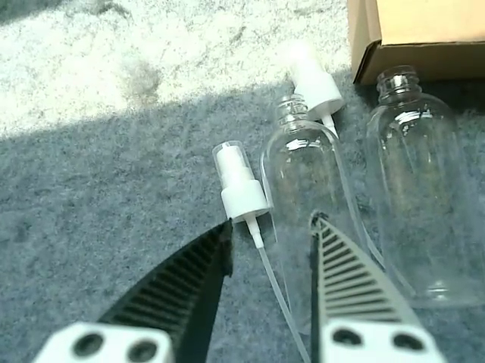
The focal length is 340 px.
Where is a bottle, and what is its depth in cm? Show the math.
Pixel: (421, 189)
Endpoints: (396, 67), (446, 305)
Span in pixels = sqrt((446 - 396)^2 + (305 - 67)^2) = 243 px
Actual span ≈ 11.9 cm
Distance = focal length * actual span / span in pixels = 340 * 11.9 / 243 = 16.7 cm
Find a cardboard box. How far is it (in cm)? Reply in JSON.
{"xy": [433, 35], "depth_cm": 15.0}
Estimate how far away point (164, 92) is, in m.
0.209
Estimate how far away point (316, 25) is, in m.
0.203
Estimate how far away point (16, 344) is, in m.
0.194
